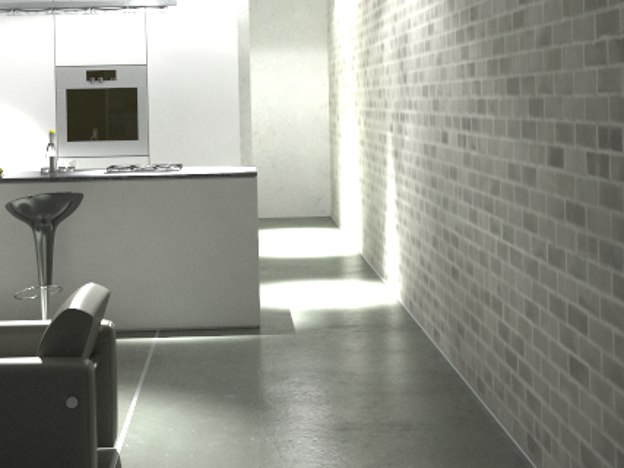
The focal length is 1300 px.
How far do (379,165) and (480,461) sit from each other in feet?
17.4

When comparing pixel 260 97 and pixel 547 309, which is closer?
pixel 547 309

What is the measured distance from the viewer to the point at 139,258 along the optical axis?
26.5ft

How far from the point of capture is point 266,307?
29.5 ft

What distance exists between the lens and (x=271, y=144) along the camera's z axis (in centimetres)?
1566

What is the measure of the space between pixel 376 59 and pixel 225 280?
2.89 meters

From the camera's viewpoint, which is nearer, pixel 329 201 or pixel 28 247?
pixel 28 247

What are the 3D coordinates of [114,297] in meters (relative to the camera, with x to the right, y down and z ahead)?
(-1.23, 0.39, 8.11)

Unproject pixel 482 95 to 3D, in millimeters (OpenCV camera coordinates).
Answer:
(776, -628, 5877)

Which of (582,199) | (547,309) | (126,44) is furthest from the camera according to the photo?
(126,44)

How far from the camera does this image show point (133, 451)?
540 centimetres

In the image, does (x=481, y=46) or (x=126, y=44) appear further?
(x=126, y=44)

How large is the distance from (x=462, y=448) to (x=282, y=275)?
17.5ft

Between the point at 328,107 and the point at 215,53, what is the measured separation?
5860 mm

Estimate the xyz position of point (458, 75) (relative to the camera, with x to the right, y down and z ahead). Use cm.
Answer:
(74, -80, 651)

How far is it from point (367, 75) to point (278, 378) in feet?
15.6

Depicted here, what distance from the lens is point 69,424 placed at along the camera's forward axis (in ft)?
14.8

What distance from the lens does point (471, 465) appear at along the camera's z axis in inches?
201

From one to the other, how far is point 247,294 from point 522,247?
324cm

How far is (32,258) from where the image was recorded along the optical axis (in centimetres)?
806

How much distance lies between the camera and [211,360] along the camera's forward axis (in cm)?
722

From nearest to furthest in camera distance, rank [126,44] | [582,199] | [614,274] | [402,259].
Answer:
[614,274]
[582,199]
[402,259]
[126,44]

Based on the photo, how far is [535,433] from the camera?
5.08 meters
